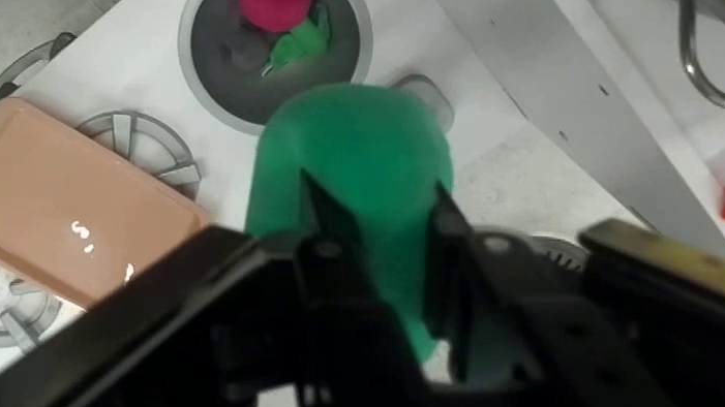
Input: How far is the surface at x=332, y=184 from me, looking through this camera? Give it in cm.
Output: Approximately 15.5 cm.
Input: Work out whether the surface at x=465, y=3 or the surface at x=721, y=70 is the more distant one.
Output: The surface at x=465, y=3.
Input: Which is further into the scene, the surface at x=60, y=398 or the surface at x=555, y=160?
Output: The surface at x=555, y=160.
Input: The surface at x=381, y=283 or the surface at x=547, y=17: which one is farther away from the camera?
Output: The surface at x=547, y=17.
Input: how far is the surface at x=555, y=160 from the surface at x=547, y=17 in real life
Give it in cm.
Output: Approximately 86.2 cm.
